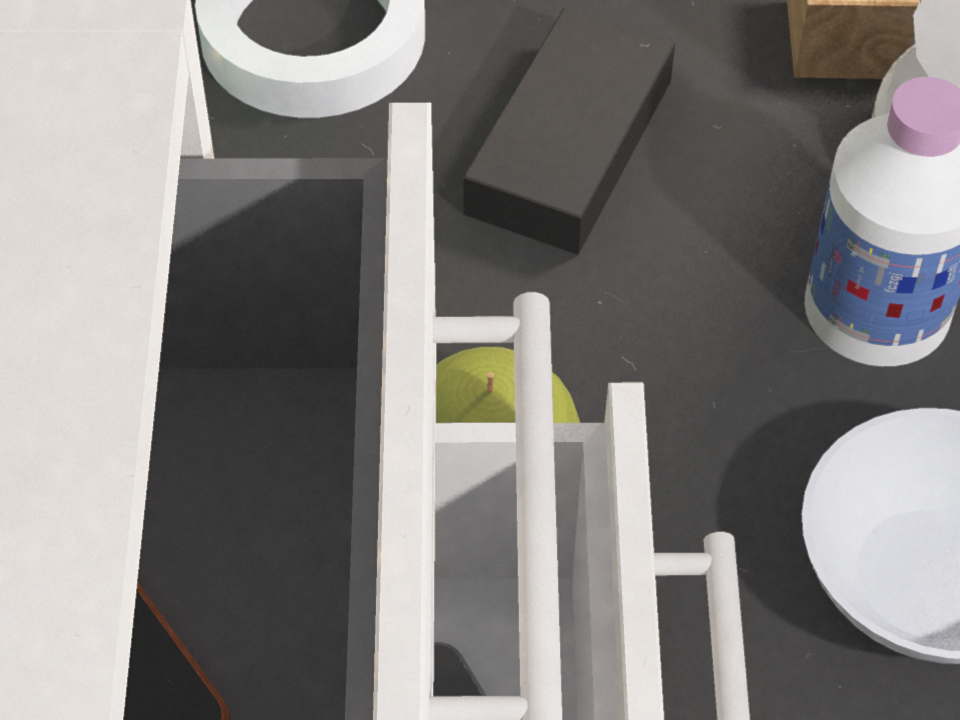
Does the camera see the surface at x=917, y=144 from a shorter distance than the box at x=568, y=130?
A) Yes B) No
A
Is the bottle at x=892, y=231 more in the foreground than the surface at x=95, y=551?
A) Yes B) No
B
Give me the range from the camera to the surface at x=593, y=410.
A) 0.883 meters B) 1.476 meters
A
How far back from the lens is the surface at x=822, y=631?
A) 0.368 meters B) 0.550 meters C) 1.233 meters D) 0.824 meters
D
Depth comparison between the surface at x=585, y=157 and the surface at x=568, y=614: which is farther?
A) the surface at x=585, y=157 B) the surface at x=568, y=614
A
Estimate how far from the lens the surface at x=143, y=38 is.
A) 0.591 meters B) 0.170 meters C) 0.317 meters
A
